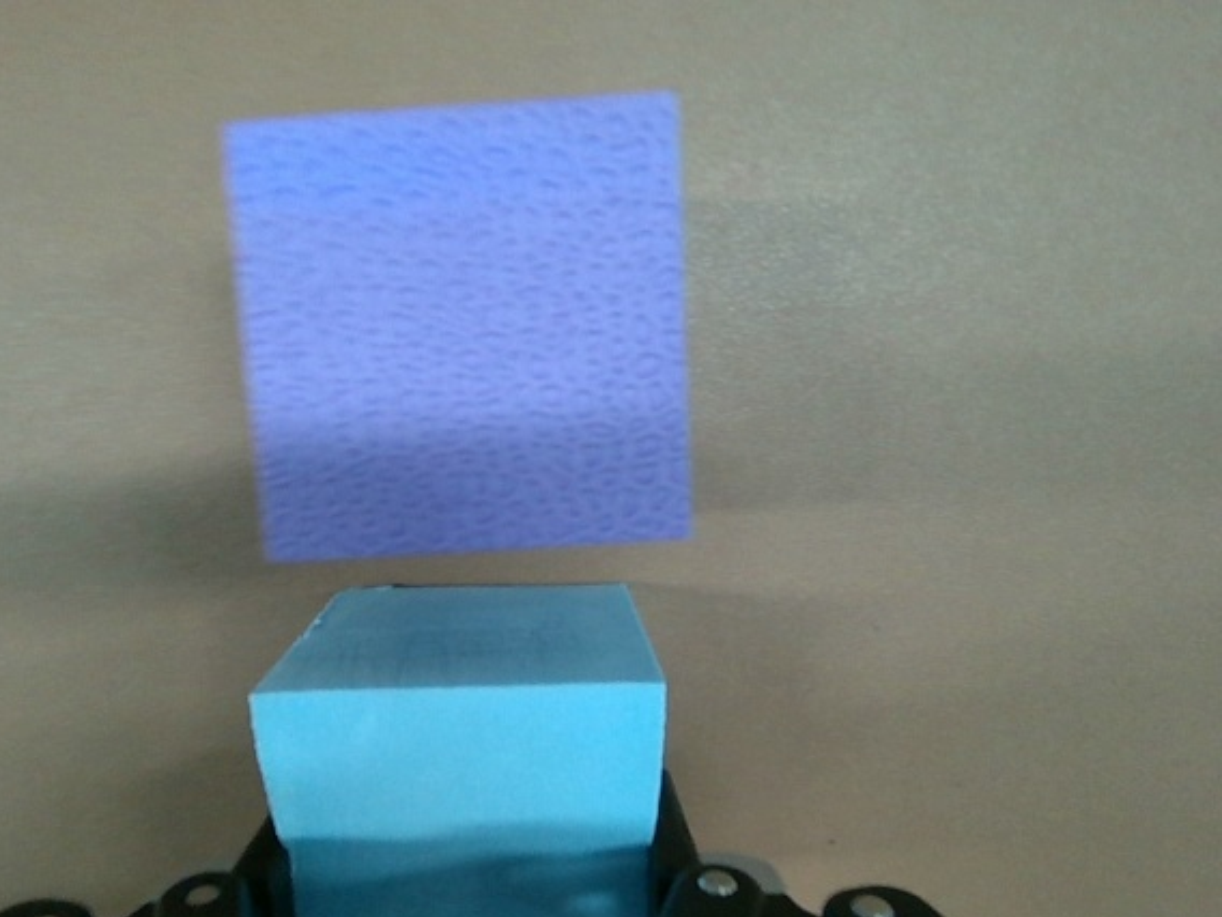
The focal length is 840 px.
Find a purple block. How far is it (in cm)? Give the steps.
Location: (463, 323)
Opposite edges: (449, 109), (476, 550)
Size in pixels = √((476 − 449)² + (550 − 109)²) = 442 px
True size ≈ 5.7 cm
Depth = focal length × true size / size in pixels = 840 × 5.7 / 442 = 10.8 cm
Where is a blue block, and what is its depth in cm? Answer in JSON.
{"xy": [463, 743], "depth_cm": 12.1}
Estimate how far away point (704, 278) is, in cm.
16.5
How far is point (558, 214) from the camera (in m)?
0.108
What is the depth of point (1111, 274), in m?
0.164
